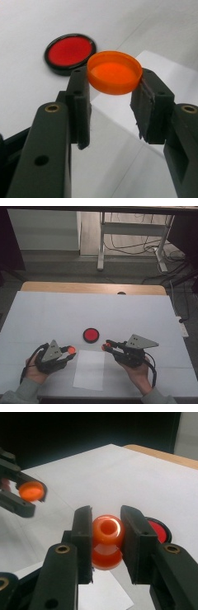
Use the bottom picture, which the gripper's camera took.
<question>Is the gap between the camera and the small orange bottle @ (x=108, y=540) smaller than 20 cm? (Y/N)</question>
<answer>Y</answer>
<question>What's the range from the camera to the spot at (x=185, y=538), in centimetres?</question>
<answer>24.8 cm</answer>
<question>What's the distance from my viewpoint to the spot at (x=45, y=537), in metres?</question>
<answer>0.268 m</answer>
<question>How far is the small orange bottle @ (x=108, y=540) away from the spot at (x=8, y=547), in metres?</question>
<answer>0.218 m</answer>
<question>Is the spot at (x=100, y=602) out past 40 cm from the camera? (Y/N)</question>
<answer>N</answer>
